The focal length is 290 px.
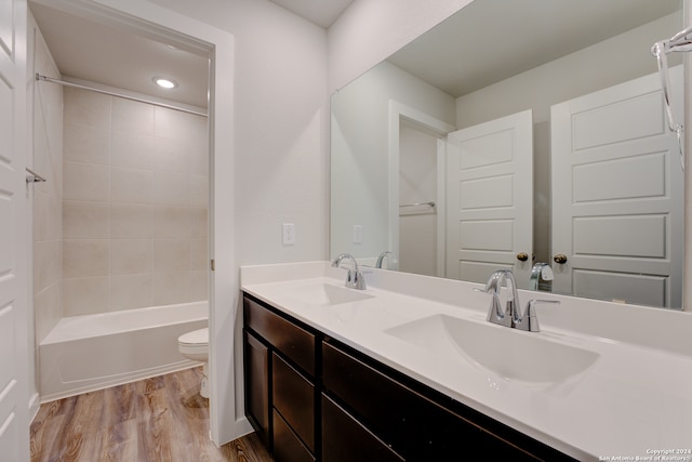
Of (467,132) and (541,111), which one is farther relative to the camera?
(467,132)

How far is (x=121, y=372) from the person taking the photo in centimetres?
213

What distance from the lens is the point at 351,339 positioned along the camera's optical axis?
782 millimetres

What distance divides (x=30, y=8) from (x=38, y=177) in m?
0.92

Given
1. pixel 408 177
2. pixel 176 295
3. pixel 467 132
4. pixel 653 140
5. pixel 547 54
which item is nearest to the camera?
pixel 653 140

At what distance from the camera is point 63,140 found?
2.35 meters

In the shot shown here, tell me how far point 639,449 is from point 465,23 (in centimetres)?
133

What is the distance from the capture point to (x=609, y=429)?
0.42m

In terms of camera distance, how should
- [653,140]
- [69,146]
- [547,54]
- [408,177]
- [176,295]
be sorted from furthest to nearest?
[176,295] > [69,146] > [408,177] > [547,54] > [653,140]

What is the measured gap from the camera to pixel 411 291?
1.30 m

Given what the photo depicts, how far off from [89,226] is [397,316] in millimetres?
2771

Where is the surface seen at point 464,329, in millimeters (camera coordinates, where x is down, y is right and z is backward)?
(312, 376, -926)

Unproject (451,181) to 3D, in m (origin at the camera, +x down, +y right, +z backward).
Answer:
(-0.21, 0.44, -1.21)

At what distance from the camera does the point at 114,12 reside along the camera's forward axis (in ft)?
4.00

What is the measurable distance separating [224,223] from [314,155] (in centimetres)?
68

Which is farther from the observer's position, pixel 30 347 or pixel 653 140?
pixel 30 347

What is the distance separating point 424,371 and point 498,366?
0.37 meters

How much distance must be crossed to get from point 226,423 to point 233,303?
1.99 feet

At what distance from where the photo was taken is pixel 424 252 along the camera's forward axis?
130 centimetres

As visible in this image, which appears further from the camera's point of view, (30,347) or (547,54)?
(30,347)

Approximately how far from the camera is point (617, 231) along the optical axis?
79cm

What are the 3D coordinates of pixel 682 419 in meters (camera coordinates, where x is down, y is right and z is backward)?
(0.28, 0.51, -0.44)

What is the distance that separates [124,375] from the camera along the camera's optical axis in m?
2.14
